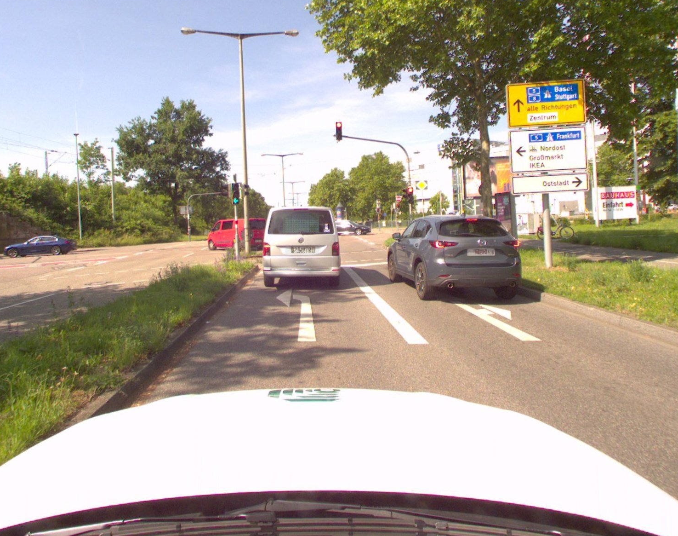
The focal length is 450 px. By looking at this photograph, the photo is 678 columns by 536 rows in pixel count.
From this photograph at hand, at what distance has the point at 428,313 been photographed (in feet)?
25.8

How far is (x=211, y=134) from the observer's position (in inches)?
2714

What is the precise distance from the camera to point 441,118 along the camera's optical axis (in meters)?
16.0

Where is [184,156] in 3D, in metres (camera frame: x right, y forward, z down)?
(-22.71, 61.71, -15.90)

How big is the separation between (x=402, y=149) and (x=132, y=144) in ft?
178

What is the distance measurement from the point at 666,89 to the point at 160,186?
66.0 m

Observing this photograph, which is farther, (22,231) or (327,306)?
(22,231)

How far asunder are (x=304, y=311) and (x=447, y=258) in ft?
9.24

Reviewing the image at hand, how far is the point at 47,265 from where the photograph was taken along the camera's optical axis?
21598 mm

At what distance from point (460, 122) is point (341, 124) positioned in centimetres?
510

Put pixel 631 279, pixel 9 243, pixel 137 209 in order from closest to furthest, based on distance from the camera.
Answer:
pixel 631 279, pixel 9 243, pixel 137 209

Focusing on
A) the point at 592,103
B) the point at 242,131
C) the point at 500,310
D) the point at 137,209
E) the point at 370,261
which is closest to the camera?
the point at 500,310

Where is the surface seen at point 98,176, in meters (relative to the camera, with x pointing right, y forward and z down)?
(-28.09, 48.54, -10.41)

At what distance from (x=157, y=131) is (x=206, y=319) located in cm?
6524

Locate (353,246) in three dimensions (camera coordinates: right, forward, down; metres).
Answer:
(0.78, 27.15, -1.34)

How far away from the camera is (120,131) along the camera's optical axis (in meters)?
62.3

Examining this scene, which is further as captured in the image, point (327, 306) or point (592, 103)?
point (592, 103)

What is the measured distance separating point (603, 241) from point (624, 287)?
40.7 feet

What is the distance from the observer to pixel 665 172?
5012 cm

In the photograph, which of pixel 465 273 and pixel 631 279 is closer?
pixel 465 273

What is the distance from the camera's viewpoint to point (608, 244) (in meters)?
19.3

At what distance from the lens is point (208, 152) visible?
65614 millimetres

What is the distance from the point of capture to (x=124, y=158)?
6607 centimetres
